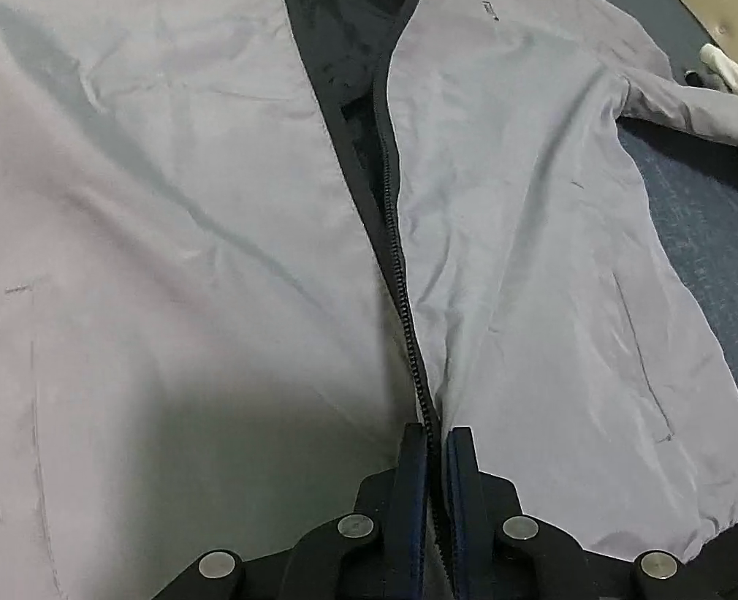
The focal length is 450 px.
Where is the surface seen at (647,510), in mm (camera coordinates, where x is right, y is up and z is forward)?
(128, -100, 168)

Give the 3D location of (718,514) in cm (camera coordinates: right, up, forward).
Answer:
(18.7, -11.9, 17.3)

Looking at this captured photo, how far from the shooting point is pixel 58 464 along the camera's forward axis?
11.9cm

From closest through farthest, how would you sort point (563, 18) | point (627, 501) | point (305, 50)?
point (627, 501) < point (305, 50) < point (563, 18)

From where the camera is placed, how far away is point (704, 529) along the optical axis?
167mm

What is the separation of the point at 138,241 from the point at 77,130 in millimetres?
64

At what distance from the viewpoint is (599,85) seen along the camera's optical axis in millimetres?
287

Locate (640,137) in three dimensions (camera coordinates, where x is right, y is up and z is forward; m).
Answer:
(0.249, 0.157, 0.353)

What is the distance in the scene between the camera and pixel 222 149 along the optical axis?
0.597ft

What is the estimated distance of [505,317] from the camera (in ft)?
0.63

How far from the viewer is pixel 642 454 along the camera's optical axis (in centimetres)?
18.2

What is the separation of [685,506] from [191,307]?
0.24 metres

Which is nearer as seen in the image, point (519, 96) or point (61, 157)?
point (61, 157)

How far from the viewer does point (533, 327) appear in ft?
0.63

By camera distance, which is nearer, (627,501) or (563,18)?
(627,501)

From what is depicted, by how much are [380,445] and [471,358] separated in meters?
0.05

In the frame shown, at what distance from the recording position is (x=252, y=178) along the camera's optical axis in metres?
0.18

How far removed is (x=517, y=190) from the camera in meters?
0.23

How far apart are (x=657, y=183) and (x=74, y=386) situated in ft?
1.41

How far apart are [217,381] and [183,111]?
0.12 m

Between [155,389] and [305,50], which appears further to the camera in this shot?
[305,50]

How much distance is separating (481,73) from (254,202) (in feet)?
0.58

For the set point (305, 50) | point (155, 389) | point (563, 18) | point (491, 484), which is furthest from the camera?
point (563, 18)
